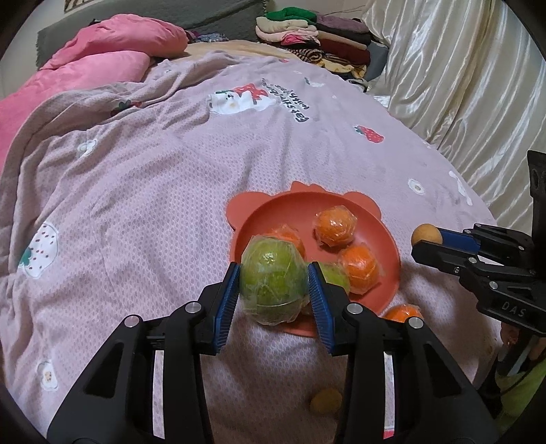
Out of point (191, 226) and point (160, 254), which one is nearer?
point (160, 254)

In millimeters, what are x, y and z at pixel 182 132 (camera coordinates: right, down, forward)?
(-121, -116, 248)

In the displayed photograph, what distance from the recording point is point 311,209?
8.03 inches

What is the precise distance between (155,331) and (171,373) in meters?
0.03

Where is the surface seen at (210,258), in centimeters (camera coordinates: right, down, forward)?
(-4.8, 3.1, 15.7)

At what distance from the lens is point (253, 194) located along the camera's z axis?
0.631 ft

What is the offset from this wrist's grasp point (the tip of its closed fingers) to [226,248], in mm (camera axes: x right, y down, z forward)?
(-36, -11, 33)

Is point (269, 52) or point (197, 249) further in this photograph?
point (269, 52)

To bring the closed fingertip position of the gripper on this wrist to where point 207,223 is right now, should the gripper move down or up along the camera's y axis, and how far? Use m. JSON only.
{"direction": "up", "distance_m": 0.031}

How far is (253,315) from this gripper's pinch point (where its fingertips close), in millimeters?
33

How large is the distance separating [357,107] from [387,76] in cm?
130.9

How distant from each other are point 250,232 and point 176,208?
7.2 centimetres

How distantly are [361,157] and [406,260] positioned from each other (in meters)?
0.17

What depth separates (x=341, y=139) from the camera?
1.024 feet

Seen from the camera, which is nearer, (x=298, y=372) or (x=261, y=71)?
(x=298, y=372)

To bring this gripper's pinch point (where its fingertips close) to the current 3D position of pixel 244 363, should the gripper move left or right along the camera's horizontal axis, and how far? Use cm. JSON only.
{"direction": "left", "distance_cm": 1.9}

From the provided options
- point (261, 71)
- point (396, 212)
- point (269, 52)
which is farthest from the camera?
point (269, 52)

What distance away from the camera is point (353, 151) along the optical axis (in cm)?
29.5

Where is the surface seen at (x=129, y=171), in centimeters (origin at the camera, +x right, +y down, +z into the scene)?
(-15.1, -4.9, 18.1)

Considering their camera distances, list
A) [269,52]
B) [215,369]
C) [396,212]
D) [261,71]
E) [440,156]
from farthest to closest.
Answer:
[269,52], [261,71], [440,156], [396,212], [215,369]

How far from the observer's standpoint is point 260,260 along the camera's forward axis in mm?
103

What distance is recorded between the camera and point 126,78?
0.994 feet

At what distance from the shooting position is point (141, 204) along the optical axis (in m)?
0.17

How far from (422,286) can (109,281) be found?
0.29 m

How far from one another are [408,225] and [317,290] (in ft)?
0.64

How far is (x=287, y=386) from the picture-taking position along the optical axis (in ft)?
0.37

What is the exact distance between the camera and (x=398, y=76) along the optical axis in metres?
1.03
